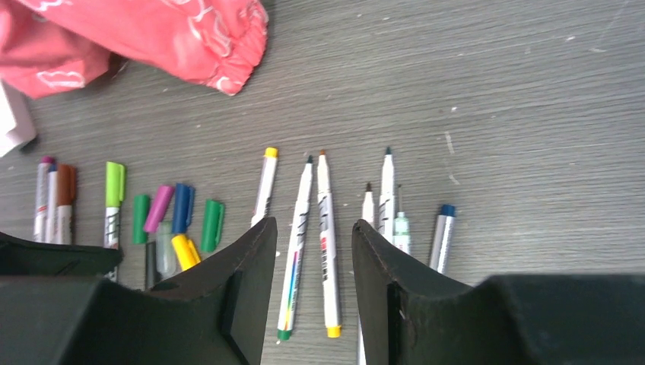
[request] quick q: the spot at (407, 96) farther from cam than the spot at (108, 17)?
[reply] yep
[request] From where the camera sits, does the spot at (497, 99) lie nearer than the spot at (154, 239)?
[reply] yep
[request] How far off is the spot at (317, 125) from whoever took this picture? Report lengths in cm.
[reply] about 25.6cm
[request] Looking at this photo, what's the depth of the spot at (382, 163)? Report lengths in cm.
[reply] about 23.9cm
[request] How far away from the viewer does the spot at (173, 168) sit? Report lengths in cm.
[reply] about 28.5cm
